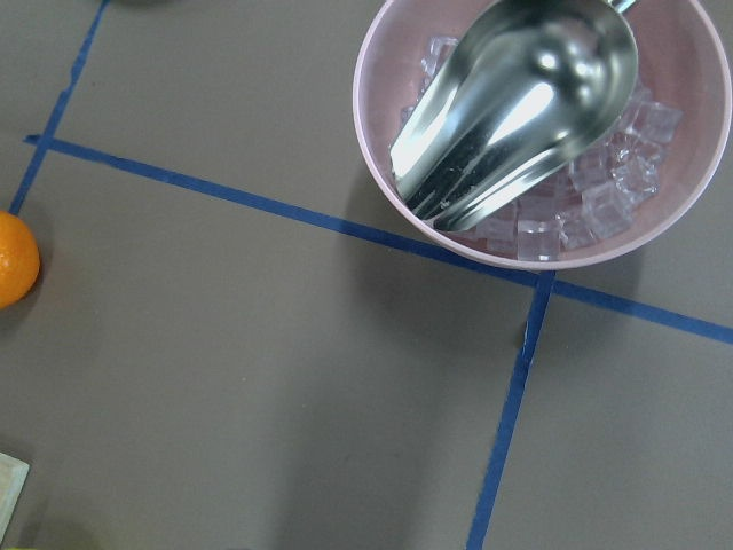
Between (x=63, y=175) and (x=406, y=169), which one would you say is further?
(x=63, y=175)

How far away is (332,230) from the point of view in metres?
0.388

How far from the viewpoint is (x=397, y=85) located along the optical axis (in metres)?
0.345

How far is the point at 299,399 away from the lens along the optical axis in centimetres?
36.8

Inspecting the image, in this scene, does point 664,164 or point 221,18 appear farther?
point 221,18

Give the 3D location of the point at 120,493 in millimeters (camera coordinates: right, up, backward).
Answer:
(-172, -154, -369)

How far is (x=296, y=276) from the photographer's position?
385mm

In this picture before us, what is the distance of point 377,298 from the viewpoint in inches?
14.78

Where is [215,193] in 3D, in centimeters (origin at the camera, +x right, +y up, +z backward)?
(-11.6, 6.1, -40.4)

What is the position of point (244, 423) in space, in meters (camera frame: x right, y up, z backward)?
(-0.086, -0.105, -0.369)

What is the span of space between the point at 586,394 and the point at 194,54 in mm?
392

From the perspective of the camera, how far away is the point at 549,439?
34.6 centimetres

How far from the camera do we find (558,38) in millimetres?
299

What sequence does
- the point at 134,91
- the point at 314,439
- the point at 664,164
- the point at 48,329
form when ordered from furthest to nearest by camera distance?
the point at 134,91, the point at 48,329, the point at 314,439, the point at 664,164

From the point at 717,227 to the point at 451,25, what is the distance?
226 mm

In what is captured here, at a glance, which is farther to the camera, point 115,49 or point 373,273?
point 115,49

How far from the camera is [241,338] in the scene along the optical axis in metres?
0.381

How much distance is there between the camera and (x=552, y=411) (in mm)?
349

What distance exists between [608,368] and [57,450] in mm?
388

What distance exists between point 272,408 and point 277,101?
0.761ft

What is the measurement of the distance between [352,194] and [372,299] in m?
0.080

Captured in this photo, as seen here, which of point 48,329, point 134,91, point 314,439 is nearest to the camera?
point 314,439

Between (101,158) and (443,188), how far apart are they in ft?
0.916
